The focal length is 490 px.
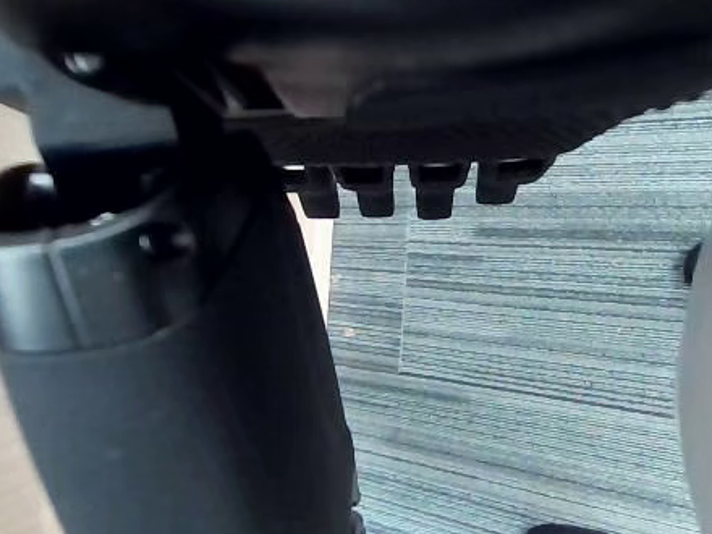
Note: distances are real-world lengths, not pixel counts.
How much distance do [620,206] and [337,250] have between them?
0.365 metres

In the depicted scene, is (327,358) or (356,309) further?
(356,309)

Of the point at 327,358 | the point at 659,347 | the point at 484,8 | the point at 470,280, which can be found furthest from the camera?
the point at 470,280

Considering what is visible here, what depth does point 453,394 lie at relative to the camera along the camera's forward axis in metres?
0.622

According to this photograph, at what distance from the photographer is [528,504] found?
1.893 feet

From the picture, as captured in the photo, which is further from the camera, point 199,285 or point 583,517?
point 583,517

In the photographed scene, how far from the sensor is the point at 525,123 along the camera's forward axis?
0.064 metres

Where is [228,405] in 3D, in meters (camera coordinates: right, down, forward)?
(-0.015, 0.016, 0.058)

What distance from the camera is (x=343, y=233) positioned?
69.8cm

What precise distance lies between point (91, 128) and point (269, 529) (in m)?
0.052

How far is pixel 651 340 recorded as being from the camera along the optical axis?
0.521 meters

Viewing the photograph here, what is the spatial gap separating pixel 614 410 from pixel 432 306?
24.2cm

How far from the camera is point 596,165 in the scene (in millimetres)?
549

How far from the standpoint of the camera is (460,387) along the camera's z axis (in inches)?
24.31

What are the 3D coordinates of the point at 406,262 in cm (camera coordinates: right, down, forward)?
(6.9, -0.5, 65.4)

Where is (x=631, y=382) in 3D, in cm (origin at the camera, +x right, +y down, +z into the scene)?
(30.8, 12.9, 52.9)

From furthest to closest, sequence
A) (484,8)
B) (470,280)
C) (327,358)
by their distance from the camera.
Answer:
(470,280)
(327,358)
(484,8)

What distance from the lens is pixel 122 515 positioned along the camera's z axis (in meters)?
0.058

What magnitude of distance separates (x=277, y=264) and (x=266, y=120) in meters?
0.019

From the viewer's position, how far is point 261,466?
6.2cm

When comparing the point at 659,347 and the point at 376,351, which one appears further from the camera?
the point at 376,351

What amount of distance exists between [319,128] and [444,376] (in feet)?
1.955

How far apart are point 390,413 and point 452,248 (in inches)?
9.40
